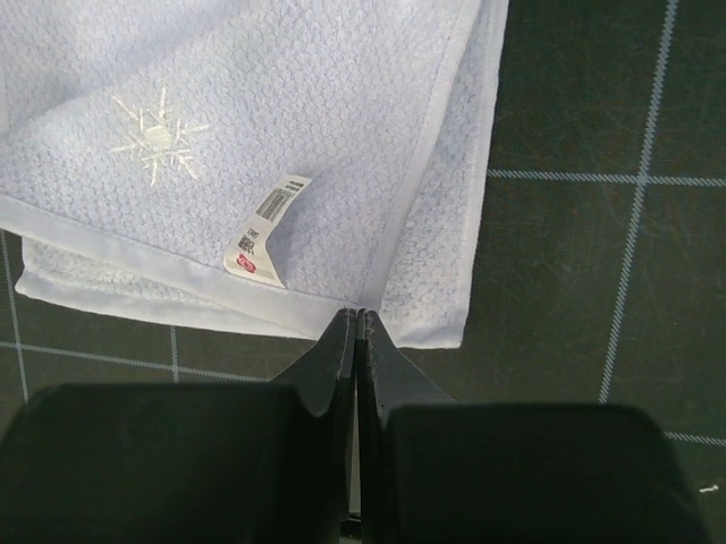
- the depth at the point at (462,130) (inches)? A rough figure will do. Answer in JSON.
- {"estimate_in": 7}
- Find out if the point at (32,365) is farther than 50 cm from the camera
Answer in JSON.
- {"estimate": false}
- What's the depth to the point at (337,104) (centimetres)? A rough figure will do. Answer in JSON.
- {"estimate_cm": 18}
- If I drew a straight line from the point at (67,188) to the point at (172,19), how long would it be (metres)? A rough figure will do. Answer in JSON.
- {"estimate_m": 0.09}
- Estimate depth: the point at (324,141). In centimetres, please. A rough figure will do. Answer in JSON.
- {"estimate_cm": 18}
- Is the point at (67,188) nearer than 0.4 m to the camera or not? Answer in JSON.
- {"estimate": true}
